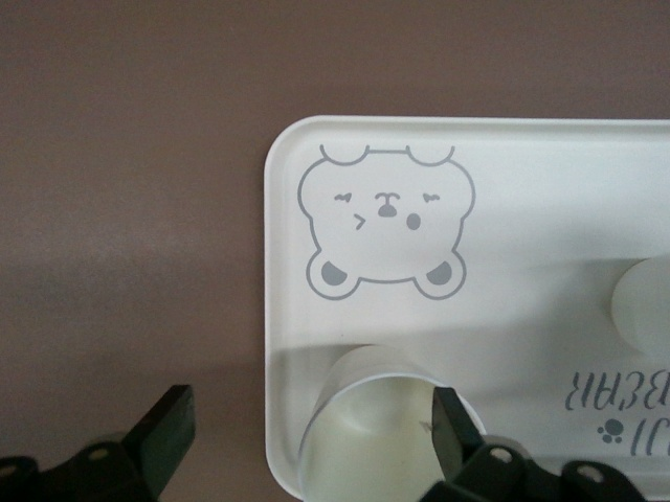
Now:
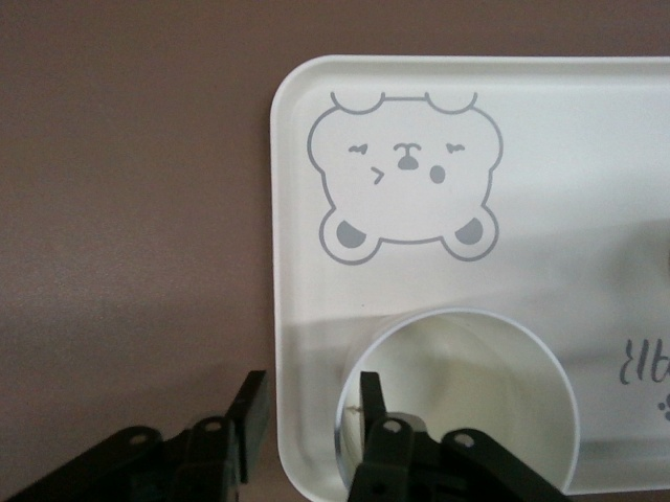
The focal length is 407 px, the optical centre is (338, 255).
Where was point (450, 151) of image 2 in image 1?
[426, 200]
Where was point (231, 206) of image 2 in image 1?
[230, 245]
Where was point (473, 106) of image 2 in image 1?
[450, 159]
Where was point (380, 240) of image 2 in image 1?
[359, 279]
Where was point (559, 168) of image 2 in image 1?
[525, 218]
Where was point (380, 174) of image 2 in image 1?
[362, 220]
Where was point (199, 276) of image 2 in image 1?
[202, 305]
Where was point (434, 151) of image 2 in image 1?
[412, 200]
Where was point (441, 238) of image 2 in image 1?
[413, 279]
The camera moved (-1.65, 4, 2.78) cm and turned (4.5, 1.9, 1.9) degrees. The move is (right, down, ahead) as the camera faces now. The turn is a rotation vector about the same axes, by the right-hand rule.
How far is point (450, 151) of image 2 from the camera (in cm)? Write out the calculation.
In image 1: (426, 200)
Lens distortion: small
With the camera's turn undone = (426, 200) rotated by (-4.5, -1.9, -1.9) degrees = (410, 230)
Shift in y = 230 - 151 = 79 px
Pixels from centre = 230 - 255 = -25 px
Depth = (focal length · move down - pixels from centre · move ahead) / shift = (407 · 4 - (-25) · 2.78) / 79 = (1628 - (-69.5)) / 79 = 1697.5 / 79 = 21.5 cm
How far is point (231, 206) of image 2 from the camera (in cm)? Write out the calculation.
In image 1: (230, 245)
Lens distortion: small
With the camera's turn undone = (230, 245) rotated by (-4.5, -1.9, -1.9) degrees = (215, 281)
Shift in y = 281 - 206 = 75 px
Pixels from centre = 281 - 255 = 26 px
Depth = (focal length · move down - pixels from centre · move ahead) / shift = (407 · 4 - 26 · 2.78) / 75 = (1628 - 72.28) / 75 = 1555.72 / 75 = 20.7 cm
